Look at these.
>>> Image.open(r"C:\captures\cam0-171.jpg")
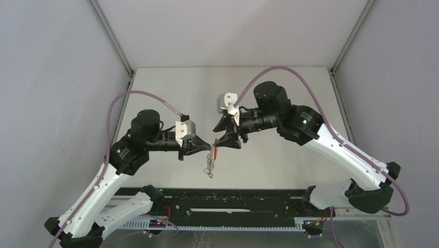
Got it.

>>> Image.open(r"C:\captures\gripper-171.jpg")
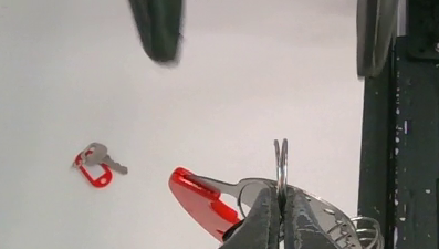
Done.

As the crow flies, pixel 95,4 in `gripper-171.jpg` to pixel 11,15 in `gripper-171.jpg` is 0.104 m.
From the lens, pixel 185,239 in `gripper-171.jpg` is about 0.457 m away.
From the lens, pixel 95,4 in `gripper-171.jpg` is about 0.618 m away.
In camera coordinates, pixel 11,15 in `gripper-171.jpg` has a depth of 0.630 m.
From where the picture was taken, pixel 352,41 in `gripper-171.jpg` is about 0.533 m away.
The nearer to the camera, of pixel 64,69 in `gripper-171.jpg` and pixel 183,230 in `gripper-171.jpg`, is pixel 183,230 in `gripper-171.jpg`.
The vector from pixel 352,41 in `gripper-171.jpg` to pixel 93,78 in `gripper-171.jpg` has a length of 0.297 m.
